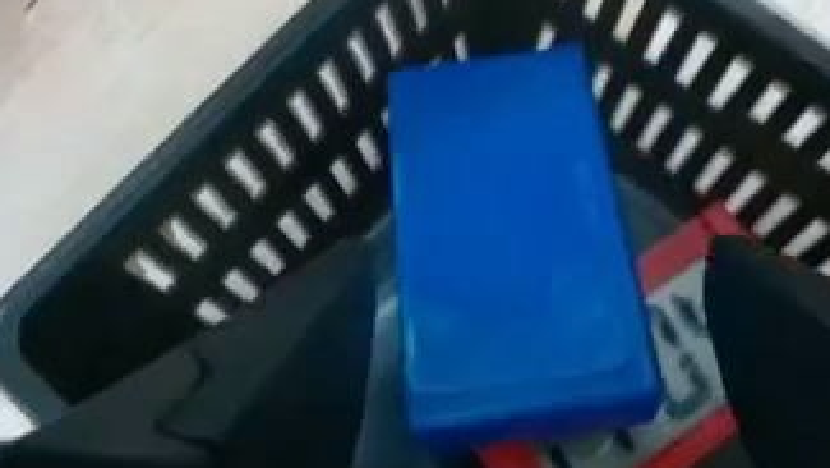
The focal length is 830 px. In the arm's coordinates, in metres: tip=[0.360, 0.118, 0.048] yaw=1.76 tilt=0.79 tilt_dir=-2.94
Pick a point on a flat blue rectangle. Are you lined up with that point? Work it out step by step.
Flat blue rectangle: at (509, 272)
Going straight down, the gripper lands at: (547, 297)
Offset right in the picture ~ -0.005 m
Offset up in the picture ~ 0.004 m
Picture right, in the arm's axes = (cos(yaw), sin(yaw)) = (cos(1.76), sin(1.76)) = (-0.188, 0.982)
Picture up, in the arm's axes = (-sin(yaw), cos(yaw)) = (-0.982, -0.188)
Move = offset right * picture right + offset up * picture up = -0.005 * (-0.188, 0.982) + 0.004 * (-0.982, -0.188) = (-0.003, -0.006) m
Target = tip + move = (0.360, 0.118) + (-0.003, -0.006) = (0.357, 0.112) m
Length of the move = sqrt((-0.003)**2 + (-0.006)**2) = 0.007 m
Lined up (within 0.02 m)? 0.007 < 0.02, so yes
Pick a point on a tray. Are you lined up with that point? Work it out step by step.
Tray: at (205, 264)
Going straight down, the gripper lands at: (547, 297)
Offset right in the picture ~ -0.054 m
Offset up in the picture ~ 0.008 m
Picture right, in the arm's axes = (cos(yaw), sin(yaw)) = (cos(1.76), sin(1.76)) = (-0.188, 0.982)
Picture up, in the arm's axes = (-sin(yaw), cos(yaw)) = (-0.982, -0.188)
Move = offset right * picture right + offset up * picture up = -0.054 * (-0.188, 0.982) + 0.008 * (-0.982, -0.188) = (0.002, -0.055) m
Target = tip + move = (0.360, 0.118) + (0.002, -0.055) = (0.362, 0.063) m
Length of the move = sqrt(0.002**2 + (-0.055)**2) = 0.055 m
Lined up (within 0.02 m)? 0.055 >= 0.02, so no
